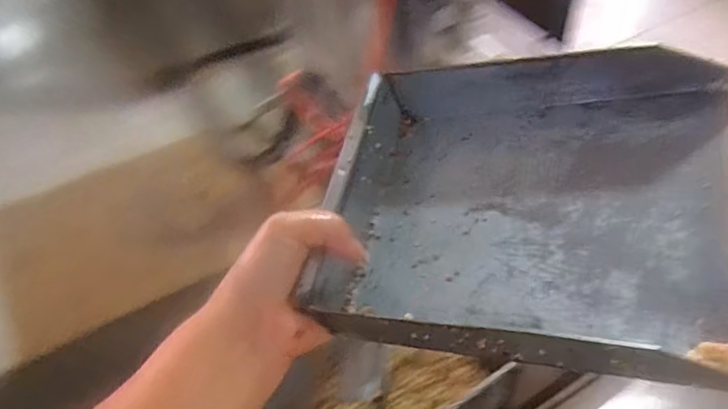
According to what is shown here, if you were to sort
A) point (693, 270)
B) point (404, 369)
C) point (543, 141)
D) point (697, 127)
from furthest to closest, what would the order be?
point (404, 369) > point (543, 141) > point (697, 127) > point (693, 270)

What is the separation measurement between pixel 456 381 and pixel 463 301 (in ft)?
2.082

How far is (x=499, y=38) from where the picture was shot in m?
1.342

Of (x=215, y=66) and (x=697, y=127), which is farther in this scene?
(x=215, y=66)

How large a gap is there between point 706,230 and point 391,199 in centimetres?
22.8

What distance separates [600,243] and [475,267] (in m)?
0.084

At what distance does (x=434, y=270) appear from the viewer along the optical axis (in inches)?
15.20

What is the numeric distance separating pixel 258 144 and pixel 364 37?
4.692ft

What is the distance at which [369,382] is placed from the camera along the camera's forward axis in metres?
1.019

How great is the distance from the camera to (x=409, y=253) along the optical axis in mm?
405

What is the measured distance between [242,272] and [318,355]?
0.756 meters

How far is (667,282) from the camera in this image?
307 millimetres

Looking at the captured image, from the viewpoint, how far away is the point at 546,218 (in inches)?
14.55

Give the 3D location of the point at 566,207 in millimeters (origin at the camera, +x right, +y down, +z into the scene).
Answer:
(140, 2, 368)

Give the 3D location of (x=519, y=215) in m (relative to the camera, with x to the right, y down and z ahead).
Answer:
(0.111, 0.007, 0.381)

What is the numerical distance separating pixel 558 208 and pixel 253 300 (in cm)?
20.7

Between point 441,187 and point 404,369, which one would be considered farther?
point 404,369

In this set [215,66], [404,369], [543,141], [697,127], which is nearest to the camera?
[697,127]

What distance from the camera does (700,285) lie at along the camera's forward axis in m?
0.298

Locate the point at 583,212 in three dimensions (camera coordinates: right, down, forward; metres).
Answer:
(0.149, 0.005, 0.359)

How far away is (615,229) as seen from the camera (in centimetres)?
34.1

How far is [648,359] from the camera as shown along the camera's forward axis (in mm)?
268

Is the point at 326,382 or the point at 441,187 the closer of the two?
the point at 441,187
